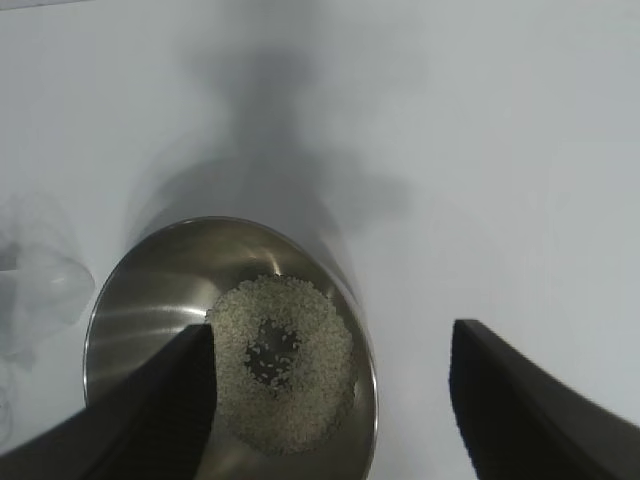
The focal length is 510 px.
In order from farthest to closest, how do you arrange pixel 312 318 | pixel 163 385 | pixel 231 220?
pixel 312 318 > pixel 231 220 > pixel 163 385

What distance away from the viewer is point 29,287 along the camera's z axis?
0.478 meters

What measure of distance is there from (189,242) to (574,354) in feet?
0.861

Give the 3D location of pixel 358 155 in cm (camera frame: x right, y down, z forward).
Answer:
(2.7, -5.5, 38.7)

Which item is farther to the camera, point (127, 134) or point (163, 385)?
point (127, 134)

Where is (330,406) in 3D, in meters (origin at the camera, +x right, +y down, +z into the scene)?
(0.005, 0.130, 0.377)

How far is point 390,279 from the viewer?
0.373 m

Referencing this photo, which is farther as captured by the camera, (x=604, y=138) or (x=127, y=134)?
(x=127, y=134)

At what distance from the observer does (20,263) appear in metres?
0.484

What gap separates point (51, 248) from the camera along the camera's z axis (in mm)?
473

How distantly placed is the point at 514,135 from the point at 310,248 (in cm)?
16.6

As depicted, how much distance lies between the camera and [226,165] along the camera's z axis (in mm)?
421

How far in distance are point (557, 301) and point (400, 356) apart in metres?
0.111

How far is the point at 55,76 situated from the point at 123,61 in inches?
3.02

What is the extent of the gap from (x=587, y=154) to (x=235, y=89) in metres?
0.267

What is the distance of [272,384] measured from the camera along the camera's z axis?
402mm

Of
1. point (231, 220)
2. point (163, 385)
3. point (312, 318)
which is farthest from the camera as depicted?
point (312, 318)

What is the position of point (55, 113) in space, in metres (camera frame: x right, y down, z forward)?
(-0.249, -0.107, 0.482)

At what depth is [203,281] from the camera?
39.6 centimetres

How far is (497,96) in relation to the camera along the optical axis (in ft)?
1.175

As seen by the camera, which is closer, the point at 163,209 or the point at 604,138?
the point at 604,138

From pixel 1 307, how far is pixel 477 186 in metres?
0.442

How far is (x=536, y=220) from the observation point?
345 mm
